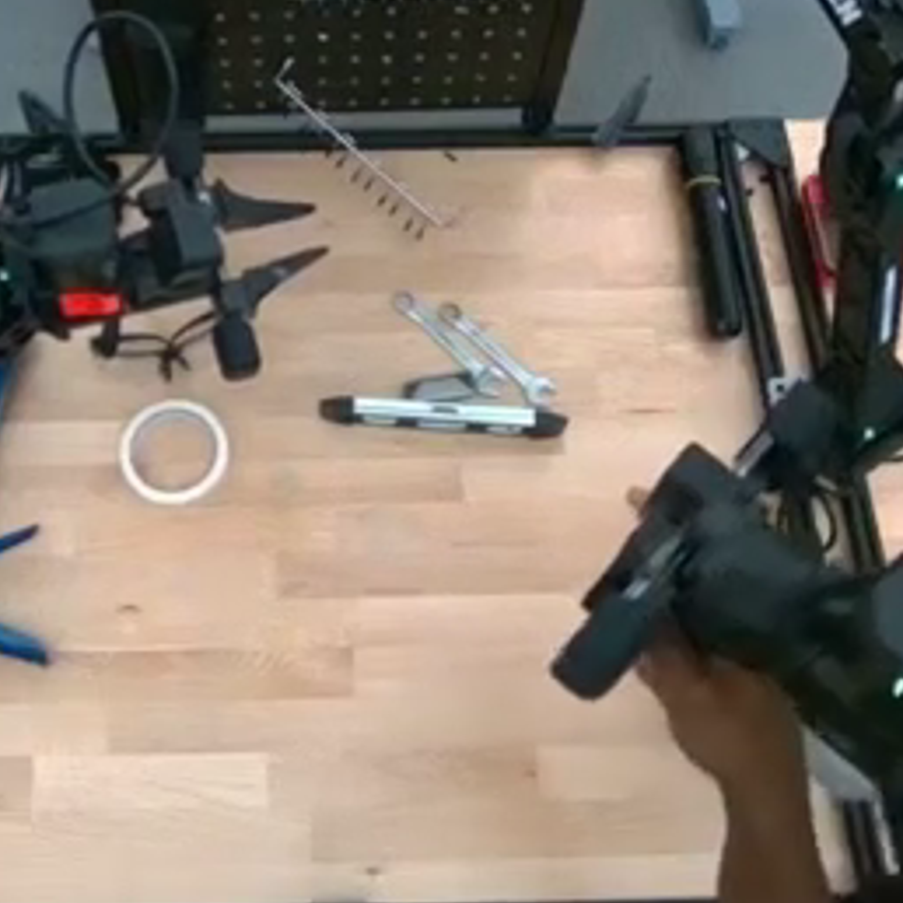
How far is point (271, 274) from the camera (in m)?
0.833
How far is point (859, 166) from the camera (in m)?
0.743
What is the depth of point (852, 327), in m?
0.868
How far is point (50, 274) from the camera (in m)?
0.754
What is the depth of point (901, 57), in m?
0.698
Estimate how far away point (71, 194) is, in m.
0.747
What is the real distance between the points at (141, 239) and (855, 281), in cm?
53.4
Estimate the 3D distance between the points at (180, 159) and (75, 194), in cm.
10.6
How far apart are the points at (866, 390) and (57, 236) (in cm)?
64.5
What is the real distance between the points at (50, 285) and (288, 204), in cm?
19.2
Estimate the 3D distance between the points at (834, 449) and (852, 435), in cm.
2.2
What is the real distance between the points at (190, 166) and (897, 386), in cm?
60.3
